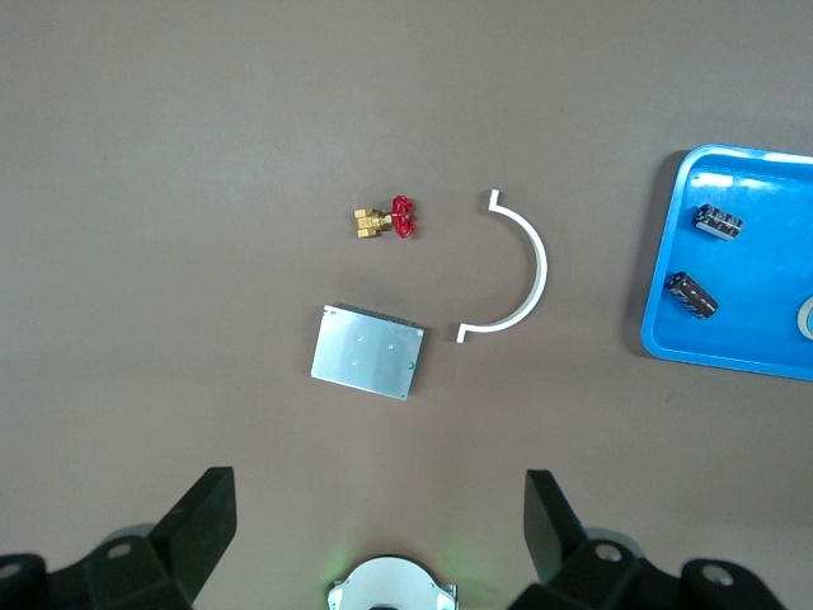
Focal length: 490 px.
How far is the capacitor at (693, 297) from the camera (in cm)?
58.8
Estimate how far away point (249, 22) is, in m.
0.601
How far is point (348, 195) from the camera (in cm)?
63.4
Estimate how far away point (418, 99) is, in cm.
60.7
